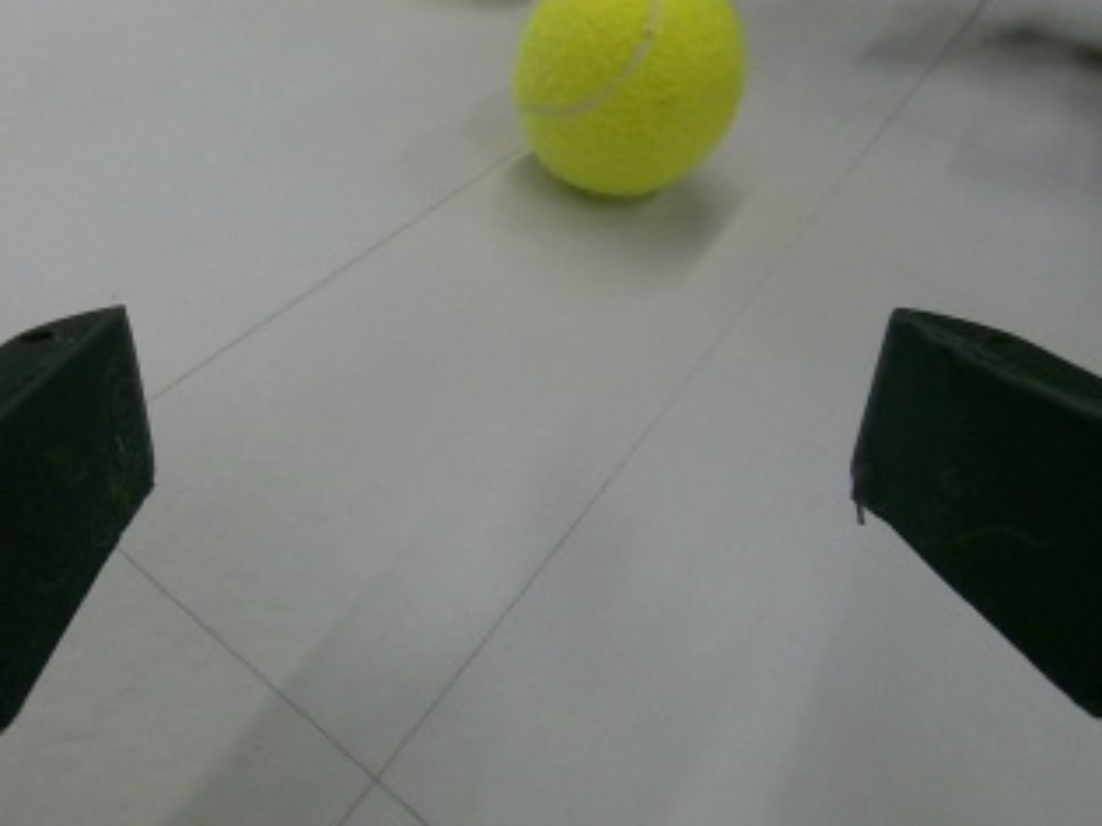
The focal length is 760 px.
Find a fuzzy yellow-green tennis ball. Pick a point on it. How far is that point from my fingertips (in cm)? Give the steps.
Where the fingertips would meet: at (487, 373), depth ≈ 10.8 cm
Fuzzy yellow-green tennis ball: at (631, 47), depth ≈ 19.4 cm
Ahead = object depth − fingertip depth = 19.4 − 10.8 = 8.6 cm
Right of the fingertips ≈ 4.1 cm
Down from the fingertips ≈ -8.7 cm
Straight-line distance = √(ahead² + right² + down²) = √(8.6² + 4.1² + (-8.7)²) = 12.9 cm
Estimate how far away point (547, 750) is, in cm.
12.4
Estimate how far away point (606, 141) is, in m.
0.206
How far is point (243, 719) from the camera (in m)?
0.123
